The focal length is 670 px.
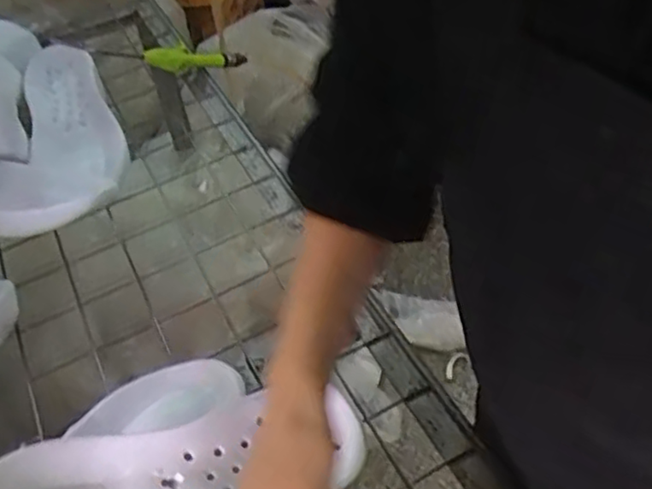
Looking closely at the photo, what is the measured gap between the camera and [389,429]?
22.79 inches

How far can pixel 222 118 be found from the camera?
2.930 feet

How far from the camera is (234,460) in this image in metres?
0.51

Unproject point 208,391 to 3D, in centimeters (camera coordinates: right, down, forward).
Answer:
(-10.8, 13.4, 61.4)

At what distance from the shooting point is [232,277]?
2.962ft

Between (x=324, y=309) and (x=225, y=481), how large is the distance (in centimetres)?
17.8

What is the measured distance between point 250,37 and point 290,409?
45.59 inches

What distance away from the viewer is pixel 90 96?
2.883 feet

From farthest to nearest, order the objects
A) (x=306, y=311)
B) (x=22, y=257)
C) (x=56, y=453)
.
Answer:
(x=22, y=257), (x=56, y=453), (x=306, y=311)

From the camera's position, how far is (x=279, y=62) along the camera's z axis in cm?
143.8

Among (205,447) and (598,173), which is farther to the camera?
(205,447)

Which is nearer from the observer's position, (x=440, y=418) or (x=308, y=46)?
(x=440, y=418)

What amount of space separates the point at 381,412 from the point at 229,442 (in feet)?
0.47

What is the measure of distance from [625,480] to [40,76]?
83.3 centimetres

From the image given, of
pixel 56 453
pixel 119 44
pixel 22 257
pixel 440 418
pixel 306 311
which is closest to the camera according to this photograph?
pixel 306 311

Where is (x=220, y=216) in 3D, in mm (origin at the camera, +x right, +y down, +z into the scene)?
(-161, -43, 1030)

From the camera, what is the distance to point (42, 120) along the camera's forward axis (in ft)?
2.77

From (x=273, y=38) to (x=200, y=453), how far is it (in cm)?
109.5

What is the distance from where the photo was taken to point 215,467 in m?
0.51

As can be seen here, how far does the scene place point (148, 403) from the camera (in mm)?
593

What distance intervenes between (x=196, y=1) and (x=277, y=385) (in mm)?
1575

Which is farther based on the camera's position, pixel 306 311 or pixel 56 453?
pixel 56 453

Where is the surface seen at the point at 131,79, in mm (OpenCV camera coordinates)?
(-343, -291, 1185)
